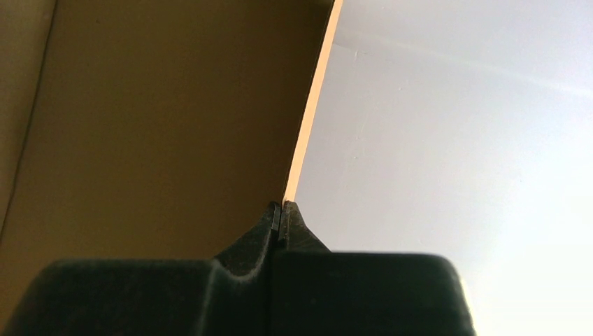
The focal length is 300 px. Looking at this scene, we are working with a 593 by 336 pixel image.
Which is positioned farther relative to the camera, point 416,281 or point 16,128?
point 16,128

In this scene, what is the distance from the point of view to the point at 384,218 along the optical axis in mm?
656

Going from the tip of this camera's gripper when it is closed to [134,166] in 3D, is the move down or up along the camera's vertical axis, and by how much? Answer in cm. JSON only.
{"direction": "up", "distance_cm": 2.0}

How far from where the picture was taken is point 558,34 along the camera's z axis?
0.584 meters

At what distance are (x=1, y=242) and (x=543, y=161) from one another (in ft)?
2.708

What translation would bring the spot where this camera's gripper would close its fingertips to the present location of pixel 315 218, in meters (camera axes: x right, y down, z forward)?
(0.048, 0.086, 0.514)

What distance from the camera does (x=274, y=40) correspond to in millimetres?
183

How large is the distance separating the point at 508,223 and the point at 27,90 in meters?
0.791

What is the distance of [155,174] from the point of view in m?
0.187

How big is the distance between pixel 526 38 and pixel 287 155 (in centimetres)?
65.9

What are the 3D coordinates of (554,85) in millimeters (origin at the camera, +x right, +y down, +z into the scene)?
(515, -170, 598)

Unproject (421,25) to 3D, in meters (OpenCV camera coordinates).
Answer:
(0.242, -0.283, 0.586)

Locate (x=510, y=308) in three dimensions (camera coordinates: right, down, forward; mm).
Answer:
(485, 311, 680)

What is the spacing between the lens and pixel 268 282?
4.5cm

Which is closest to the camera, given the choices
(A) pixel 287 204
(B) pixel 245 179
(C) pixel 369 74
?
(A) pixel 287 204

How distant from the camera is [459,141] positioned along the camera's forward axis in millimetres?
621

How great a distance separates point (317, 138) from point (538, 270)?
1.863 ft

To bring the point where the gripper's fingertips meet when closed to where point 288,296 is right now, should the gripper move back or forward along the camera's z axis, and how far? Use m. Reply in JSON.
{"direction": "back", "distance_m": 0.117}

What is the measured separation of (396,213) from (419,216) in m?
0.052

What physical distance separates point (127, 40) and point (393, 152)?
21.25 inches

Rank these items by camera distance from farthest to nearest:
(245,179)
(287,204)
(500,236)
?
(500,236) > (245,179) > (287,204)

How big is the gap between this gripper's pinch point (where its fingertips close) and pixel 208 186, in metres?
0.058

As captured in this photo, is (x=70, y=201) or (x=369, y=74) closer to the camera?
(x=70, y=201)

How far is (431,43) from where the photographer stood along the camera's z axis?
0.591 meters

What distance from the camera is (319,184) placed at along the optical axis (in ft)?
2.132

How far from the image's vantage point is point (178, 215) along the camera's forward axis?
18.5 centimetres

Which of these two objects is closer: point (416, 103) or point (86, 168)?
point (86, 168)
